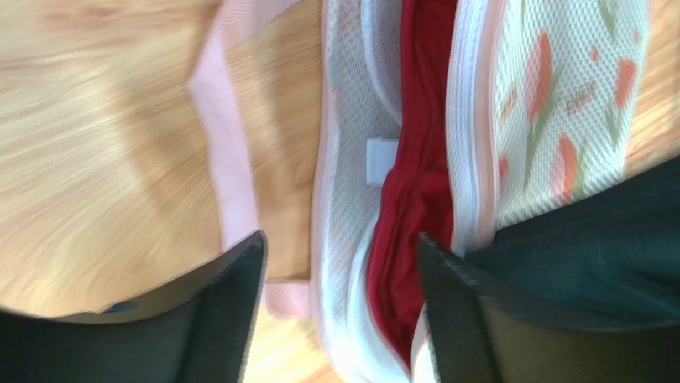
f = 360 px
Of the two, pixel (470, 97) and the dark red bra at (416, 182), which one is farther back? dark red bra at (416, 182)
Is pixel (215, 86) more remote from the camera than pixel (549, 315)? (yes/no) Yes
I'd like the distance from the camera to pixel (62, 162). (in m) Leave out the unit. 0.144
nearer the camera? pixel (231, 329) or pixel (302, 208) pixel (231, 329)
Give me the direct distance from the dark red bra at (416, 182) to pixel (302, 208). (in m) Leave out the unit. 0.062
Depth to pixel (279, 108), please. (in m) Leave out the unit. 0.173
